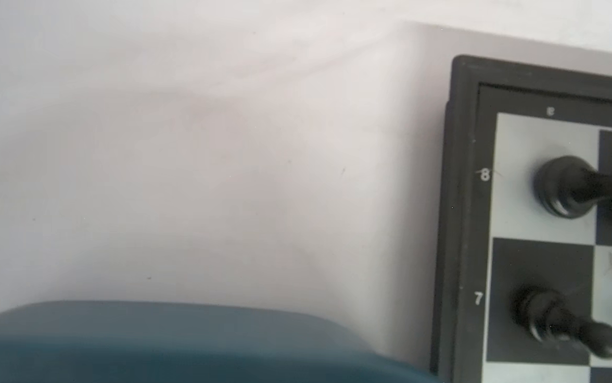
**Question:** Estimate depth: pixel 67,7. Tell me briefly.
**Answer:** I'd estimate 4 inches.

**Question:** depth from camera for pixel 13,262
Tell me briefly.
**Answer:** About 4 inches from the camera.

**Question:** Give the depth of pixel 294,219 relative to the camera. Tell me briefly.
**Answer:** Somewhere near 5 inches.

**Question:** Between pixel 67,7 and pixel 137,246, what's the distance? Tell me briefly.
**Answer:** 3 inches or so.

